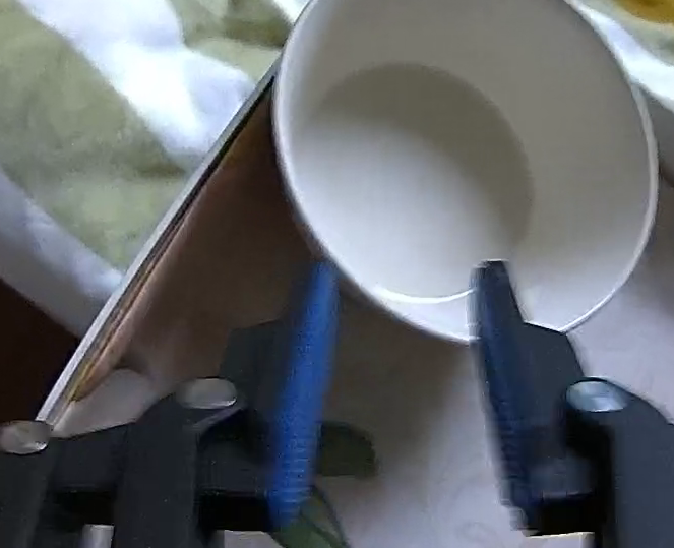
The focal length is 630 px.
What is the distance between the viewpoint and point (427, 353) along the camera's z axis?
212 millimetres

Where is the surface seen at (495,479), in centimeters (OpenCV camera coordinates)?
(5.4, 7.6, 21.3)

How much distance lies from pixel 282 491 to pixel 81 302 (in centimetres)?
30.7

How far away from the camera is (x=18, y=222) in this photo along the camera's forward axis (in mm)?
318

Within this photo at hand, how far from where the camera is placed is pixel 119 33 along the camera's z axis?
1.104 feet

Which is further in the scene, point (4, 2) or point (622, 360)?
point (4, 2)

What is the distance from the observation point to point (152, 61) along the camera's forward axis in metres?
0.35

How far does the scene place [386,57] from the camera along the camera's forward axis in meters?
0.21

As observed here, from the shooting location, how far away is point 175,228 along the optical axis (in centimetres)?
16.4

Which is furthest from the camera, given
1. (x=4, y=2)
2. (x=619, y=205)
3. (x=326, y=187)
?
(x=4, y=2)

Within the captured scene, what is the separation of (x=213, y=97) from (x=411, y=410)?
0.25m

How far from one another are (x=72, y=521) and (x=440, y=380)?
153 millimetres

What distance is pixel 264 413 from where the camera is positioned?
0.279 feet

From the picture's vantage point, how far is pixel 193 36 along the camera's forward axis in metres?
0.38

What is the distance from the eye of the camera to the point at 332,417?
202mm

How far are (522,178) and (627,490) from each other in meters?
0.18

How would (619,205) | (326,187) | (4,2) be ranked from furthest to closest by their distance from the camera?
1. (4,2)
2. (326,187)
3. (619,205)

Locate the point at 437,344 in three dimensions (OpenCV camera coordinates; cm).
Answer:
(3.4, 2.5, 21.4)

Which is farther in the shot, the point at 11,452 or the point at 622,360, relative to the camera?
the point at 622,360

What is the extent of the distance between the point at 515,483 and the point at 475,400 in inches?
5.46

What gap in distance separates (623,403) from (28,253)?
1.081 ft

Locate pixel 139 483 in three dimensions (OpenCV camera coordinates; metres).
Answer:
(-0.024, 0.026, 0.071)

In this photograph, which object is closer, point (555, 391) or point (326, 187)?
point (555, 391)
